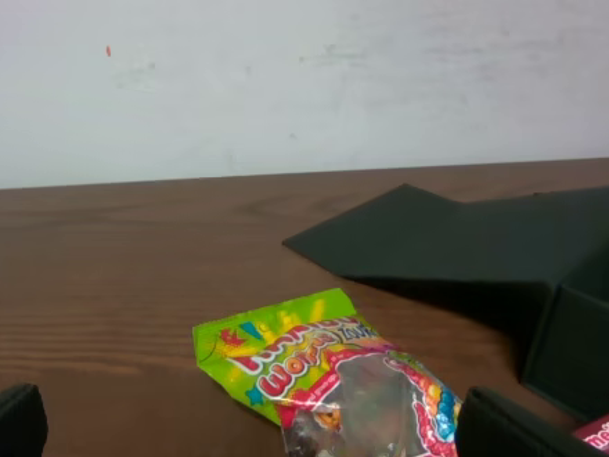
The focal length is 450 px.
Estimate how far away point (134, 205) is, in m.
0.563
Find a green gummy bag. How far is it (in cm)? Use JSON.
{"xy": [356, 395], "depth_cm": 24.4}
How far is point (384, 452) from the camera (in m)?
0.221
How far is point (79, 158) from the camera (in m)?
0.627
